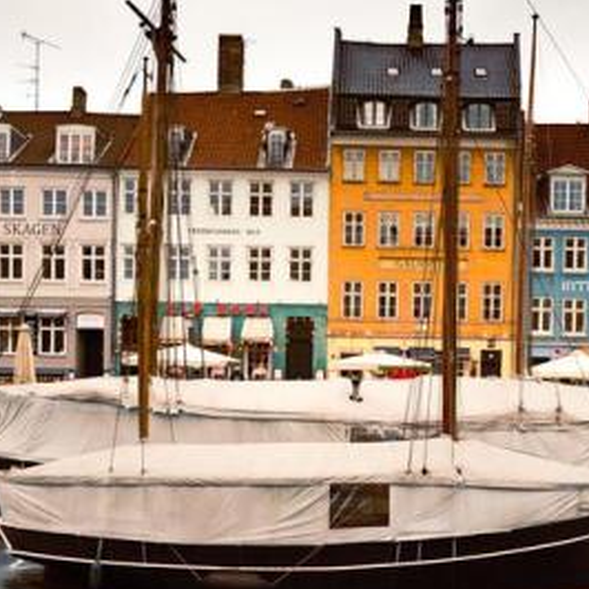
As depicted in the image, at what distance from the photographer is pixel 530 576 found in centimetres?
1616

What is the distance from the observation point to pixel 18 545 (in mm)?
16712

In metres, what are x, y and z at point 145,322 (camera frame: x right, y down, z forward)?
(-2.71, 0.52, 20.15)

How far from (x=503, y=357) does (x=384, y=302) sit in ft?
17.6

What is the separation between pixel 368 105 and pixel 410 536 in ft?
104

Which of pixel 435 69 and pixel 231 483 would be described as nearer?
pixel 231 483

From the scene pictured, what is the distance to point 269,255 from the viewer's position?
4525 cm

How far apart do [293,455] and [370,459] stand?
1278mm

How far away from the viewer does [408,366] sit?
1274 inches

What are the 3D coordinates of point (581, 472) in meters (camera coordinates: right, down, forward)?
(4.35, 2.70, 16.30)

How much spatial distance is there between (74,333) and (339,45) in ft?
53.7

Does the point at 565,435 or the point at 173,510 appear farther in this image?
the point at 565,435

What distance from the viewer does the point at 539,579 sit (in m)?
16.2

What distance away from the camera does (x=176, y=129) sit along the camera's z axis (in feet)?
145

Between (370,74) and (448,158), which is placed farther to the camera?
(370,74)

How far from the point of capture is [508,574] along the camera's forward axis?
1603 centimetres

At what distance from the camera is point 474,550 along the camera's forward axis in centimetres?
1576

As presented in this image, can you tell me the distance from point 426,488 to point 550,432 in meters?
7.01

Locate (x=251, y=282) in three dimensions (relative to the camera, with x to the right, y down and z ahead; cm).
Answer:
(-174, -47, 4511)

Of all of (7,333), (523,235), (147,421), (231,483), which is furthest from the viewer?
(7,333)

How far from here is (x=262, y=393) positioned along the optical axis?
2385 centimetres

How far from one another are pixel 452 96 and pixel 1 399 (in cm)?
1183

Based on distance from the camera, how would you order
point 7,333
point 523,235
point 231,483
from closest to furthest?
point 231,483 < point 523,235 < point 7,333
